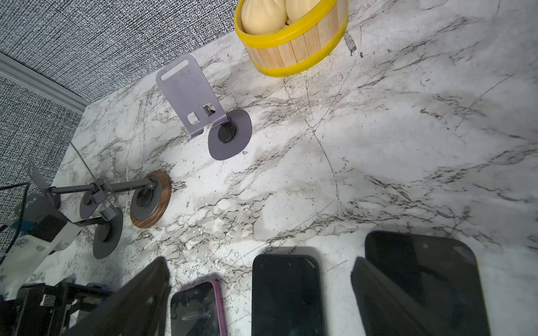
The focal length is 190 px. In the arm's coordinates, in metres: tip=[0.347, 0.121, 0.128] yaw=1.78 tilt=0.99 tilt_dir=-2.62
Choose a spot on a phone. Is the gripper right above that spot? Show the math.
Phone: pixel (286, 288)
Spot straight below the gripper: (310, 267)
Offset right in the picture ≈ -0.025 m
Offset up in the picture ≈ -0.018 m
Picture right, in the arm's axes = (cos(yaw), sin(yaw)) = (cos(1.78), sin(1.78)) = (-0.208, 0.978)
Picture up, in the arm's axes = (-sin(yaw), cos(yaw)) = (-0.978, -0.208)
Move = offset right * picture right + offset up * picture up = -0.025 * (-0.208, 0.978) + (-0.018) * (-0.978, -0.208) = (0.023, -0.021) m
New position = tip + move = (0.347, 0.121) + (0.023, -0.021) = (0.370, 0.100) m
Length of the move = sqrt(0.023^2 + (-0.021)^2) = 0.031 m
Lined up (within 0.02 m)? 0.031 >= 0.02, so no
